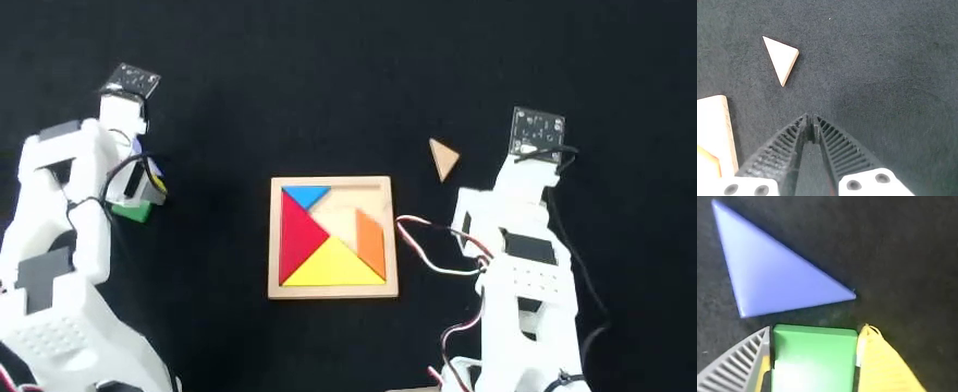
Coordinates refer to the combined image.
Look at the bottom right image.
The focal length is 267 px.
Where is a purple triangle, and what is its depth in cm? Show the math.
Location: (771, 274)
Edge pixels: (740, 314), (785, 246)
Apparent size = sqrt((785 - 740)^2 + (314 - 246)^2) = 82 px
Real size ≈ 3.4 cm
Distance = focal length * real size / apparent size = 267 * 3.4 / 82 = 11.1 cm
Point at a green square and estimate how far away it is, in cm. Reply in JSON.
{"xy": [812, 369], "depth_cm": 11.1}
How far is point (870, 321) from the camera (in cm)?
11.0
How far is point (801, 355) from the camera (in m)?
0.111
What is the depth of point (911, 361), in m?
0.112
